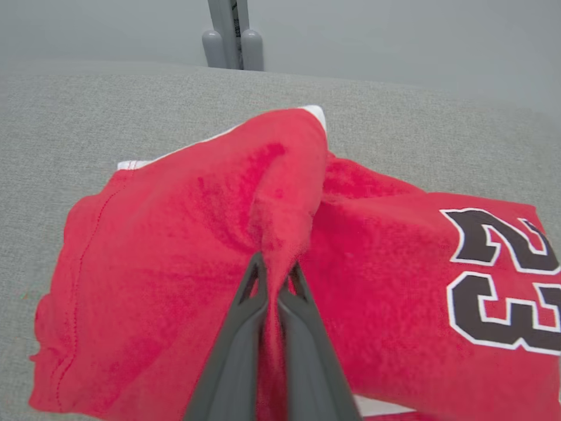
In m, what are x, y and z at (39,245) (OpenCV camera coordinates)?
(-0.177, 0.025, 0.200)

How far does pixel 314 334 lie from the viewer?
0.217ft

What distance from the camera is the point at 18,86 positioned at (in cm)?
29.2

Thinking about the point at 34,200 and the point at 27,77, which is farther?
the point at 27,77

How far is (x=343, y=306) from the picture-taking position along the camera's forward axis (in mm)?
162

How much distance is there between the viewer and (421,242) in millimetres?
170

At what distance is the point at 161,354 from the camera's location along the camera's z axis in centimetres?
11.2

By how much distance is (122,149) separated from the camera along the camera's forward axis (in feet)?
0.803

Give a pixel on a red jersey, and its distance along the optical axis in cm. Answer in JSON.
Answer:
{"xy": [485, 274], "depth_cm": 17.5}

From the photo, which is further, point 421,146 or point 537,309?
point 421,146

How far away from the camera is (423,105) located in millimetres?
303

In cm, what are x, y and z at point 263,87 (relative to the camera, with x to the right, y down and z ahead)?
(-1.8, -12.5, 30.3)

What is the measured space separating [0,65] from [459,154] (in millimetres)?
494

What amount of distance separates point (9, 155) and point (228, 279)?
0.857ft

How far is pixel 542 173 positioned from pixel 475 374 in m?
0.210

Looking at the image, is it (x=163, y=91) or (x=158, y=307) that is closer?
(x=158, y=307)

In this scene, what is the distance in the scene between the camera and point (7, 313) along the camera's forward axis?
0.581 feet

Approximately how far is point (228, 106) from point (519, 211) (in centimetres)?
24.9
